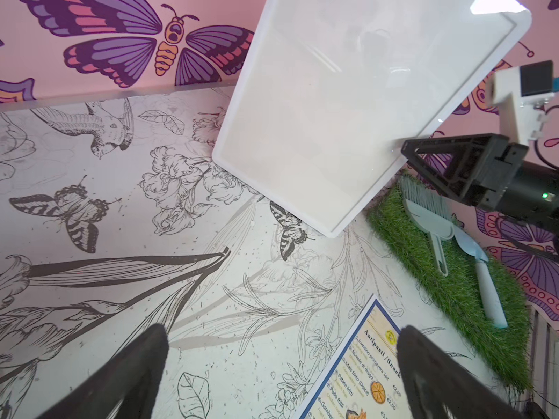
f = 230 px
How far are pixel (119, 38) and the small pale-blue trowel @ (481, 279) from each other? Use inches. Return JSON.
Answer: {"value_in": 26.8}
Is the grey dustpan @ (428, 218) more in the foreground than pixel (199, 189)? Return JSON.
Answer: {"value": false}
Please tell me whether pixel (219, 185) or pixel (42, 293) is farther from the camera. Return JSON.
Answer: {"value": "pixel (219, 185)"}
